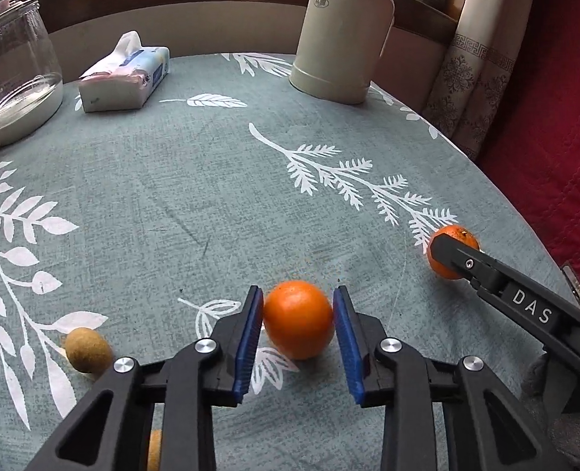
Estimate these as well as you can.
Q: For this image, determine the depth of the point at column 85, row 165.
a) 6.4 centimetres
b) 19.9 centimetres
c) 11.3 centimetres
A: b
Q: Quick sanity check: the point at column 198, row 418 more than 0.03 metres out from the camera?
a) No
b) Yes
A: b
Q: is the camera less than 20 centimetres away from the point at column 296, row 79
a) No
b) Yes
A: a
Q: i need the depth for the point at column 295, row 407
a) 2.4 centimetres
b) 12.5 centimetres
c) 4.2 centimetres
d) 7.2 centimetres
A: b
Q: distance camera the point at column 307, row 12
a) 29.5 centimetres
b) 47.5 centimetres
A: a
